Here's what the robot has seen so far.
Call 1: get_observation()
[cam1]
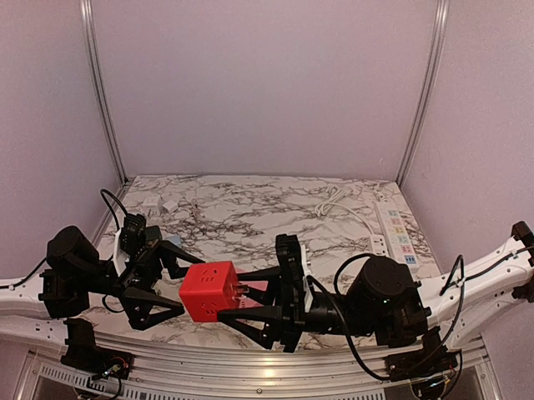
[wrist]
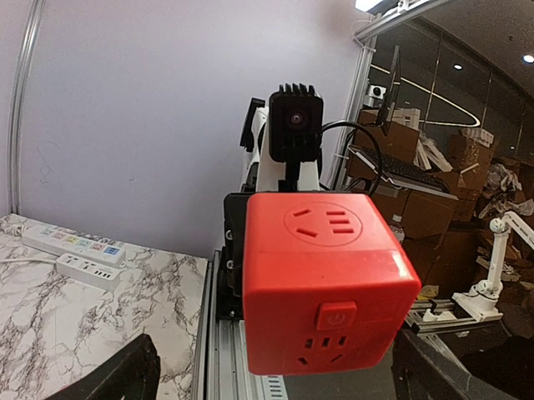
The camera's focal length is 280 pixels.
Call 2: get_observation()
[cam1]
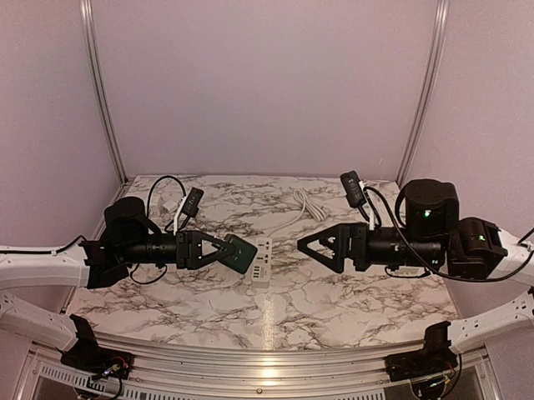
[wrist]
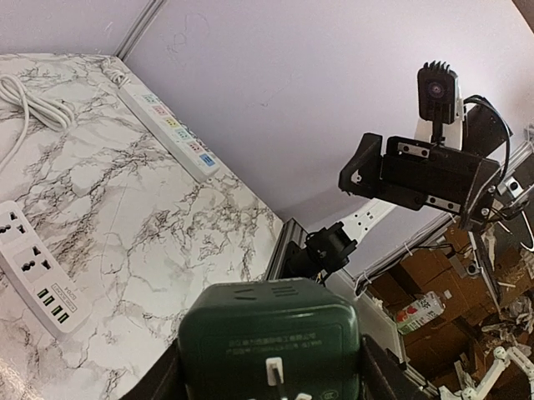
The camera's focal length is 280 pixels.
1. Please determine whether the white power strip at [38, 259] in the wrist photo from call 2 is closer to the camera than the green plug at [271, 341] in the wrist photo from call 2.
nope
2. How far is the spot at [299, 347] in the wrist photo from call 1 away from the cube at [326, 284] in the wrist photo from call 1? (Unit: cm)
3.3 centimetres
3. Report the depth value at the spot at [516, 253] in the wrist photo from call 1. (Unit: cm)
203.1 centimetres
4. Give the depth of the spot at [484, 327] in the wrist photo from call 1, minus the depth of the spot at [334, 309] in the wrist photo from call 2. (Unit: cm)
60.0 centimetres
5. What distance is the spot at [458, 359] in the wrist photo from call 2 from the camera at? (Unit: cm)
220.6 centimetres
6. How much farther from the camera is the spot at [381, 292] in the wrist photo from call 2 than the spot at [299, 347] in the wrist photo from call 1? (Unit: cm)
206.1 centimetres
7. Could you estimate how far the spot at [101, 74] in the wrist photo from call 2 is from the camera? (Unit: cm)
55.5 centimetres
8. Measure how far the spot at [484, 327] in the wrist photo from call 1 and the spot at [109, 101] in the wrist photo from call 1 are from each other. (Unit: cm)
134.0 centimetres
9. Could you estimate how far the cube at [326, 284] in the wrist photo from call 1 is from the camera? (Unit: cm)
8.0 centimetres
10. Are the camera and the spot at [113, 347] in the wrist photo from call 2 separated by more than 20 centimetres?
yep
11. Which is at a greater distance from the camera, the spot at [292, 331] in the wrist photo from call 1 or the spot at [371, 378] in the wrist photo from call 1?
the spot at [371, 378] in the wrist photo from call 1
